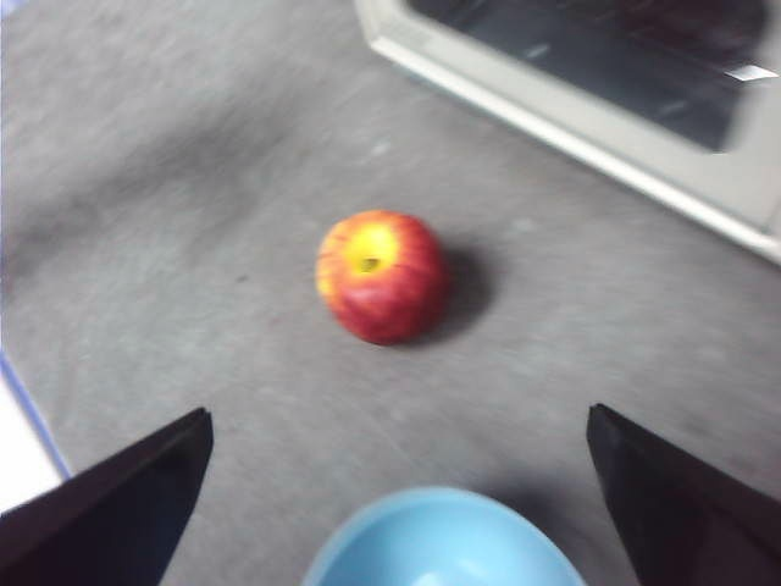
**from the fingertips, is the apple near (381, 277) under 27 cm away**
yes

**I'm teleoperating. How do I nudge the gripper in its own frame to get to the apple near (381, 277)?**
left 1.0 cm, down 2.2 cm, forward 15.8 cm

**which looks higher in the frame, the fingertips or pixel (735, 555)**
the fingertips

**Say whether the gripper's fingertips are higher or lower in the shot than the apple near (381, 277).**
lower

